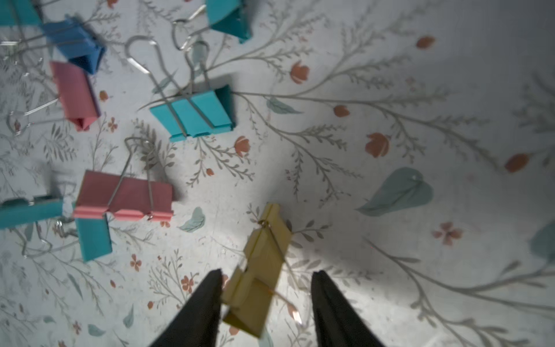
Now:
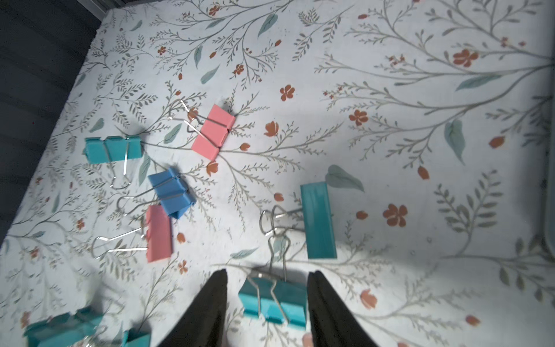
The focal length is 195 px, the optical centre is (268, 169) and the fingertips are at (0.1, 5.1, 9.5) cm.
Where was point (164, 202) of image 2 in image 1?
[61, 48]
